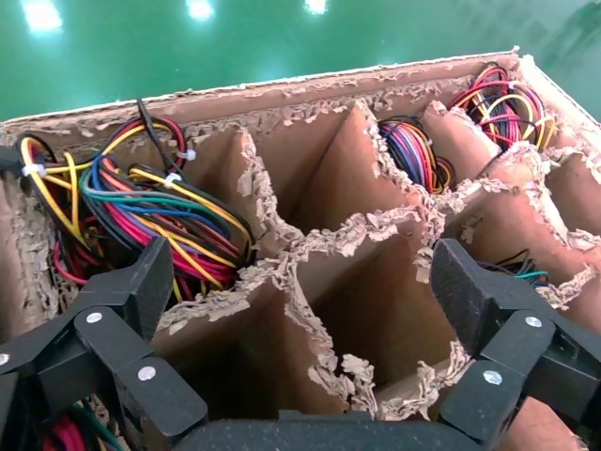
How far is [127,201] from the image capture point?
17.3cm

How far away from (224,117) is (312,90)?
0.06m

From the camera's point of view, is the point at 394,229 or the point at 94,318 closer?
the point at 94,318

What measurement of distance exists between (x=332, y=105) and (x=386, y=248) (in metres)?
0.10

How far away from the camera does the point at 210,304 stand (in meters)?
0.18

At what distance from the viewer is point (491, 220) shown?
297 millimetres

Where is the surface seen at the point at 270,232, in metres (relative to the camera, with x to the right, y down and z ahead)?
(-0.014, 0.003, 0.189)

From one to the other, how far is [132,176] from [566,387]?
18.0cm

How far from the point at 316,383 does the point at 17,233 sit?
0.421 feet

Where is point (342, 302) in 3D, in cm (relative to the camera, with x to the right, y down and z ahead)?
(3.0, 5.7, 30.4)

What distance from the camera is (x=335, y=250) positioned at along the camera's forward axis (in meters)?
0.20

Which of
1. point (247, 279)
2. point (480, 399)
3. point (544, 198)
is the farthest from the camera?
point (544, 198)

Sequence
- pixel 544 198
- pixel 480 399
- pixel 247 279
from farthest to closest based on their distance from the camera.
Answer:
pixel 544 198 > pixel 247 279 > pixel 480 399

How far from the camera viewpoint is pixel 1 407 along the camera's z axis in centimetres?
7.3

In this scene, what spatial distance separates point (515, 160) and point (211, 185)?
19.9 cm

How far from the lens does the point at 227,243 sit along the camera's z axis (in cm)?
19.3

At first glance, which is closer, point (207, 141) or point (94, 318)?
point (94, 318)

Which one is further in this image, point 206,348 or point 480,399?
point 206,348

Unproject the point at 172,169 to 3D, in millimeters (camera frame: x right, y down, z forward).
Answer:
(-66, -28, 206)

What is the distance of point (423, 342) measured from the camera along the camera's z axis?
24.2 cm

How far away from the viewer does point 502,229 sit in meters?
0.29

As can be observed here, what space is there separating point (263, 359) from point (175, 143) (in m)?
0.12

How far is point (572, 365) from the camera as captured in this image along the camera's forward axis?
0.10 metres
